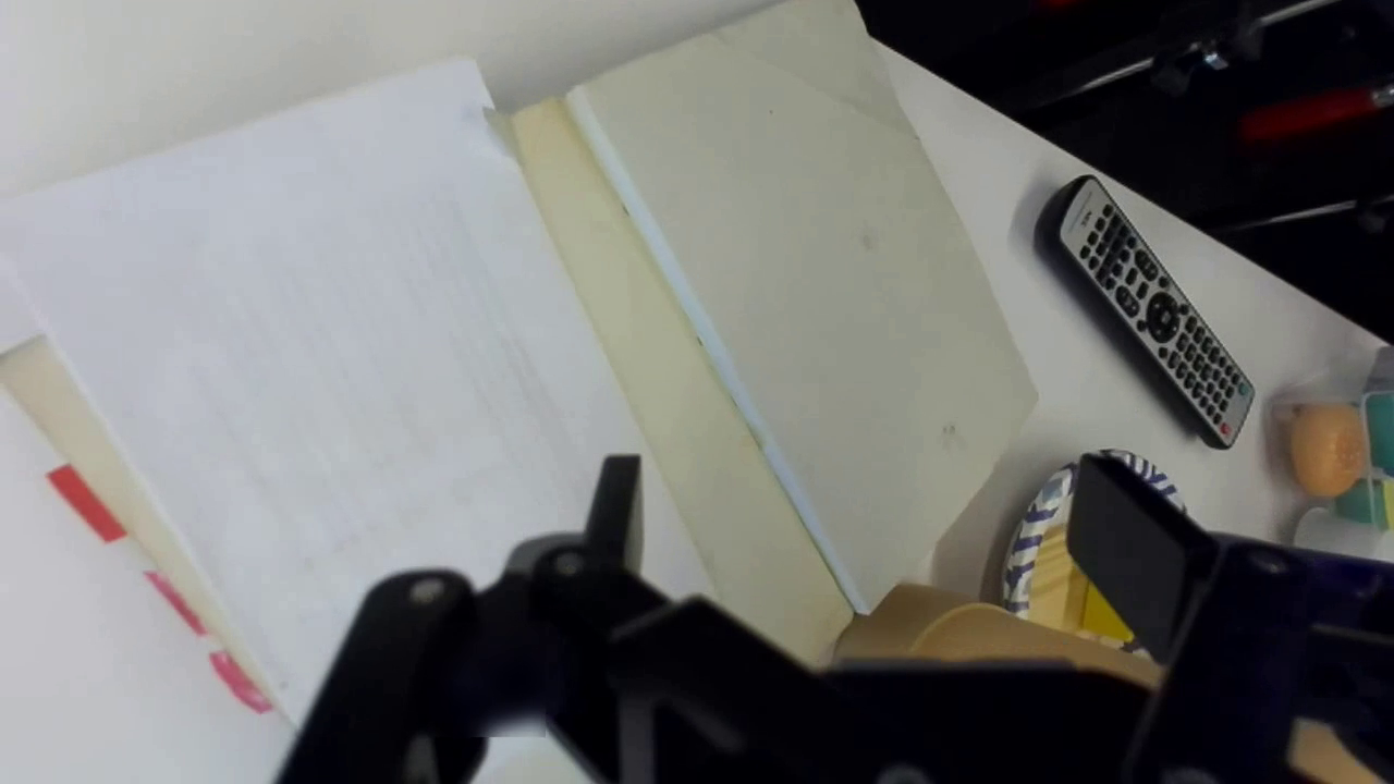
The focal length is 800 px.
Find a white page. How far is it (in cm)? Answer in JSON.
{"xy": [328, 380], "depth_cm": 24.1}
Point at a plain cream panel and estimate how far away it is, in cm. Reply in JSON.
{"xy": [829, 295], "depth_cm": 33.1}
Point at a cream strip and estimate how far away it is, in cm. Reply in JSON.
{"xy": [652, 358], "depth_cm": 29.5}
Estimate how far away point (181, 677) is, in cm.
26.0
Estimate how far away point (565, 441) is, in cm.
27.7
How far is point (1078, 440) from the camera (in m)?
0.467
